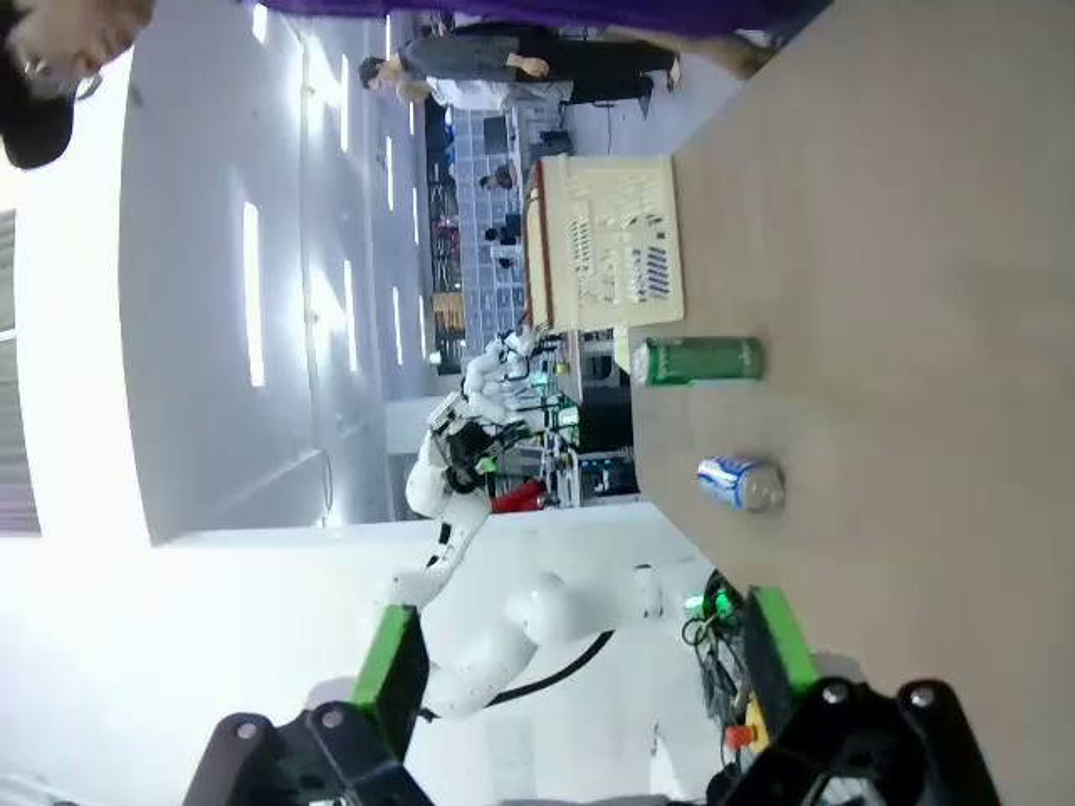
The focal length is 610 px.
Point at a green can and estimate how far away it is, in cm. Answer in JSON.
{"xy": [665, 361], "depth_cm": 61.2}
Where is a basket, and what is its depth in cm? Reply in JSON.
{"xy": [602, 234], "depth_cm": 80.0}
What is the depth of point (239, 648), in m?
1.544
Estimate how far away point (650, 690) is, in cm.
150.5
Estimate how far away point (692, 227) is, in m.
0.844
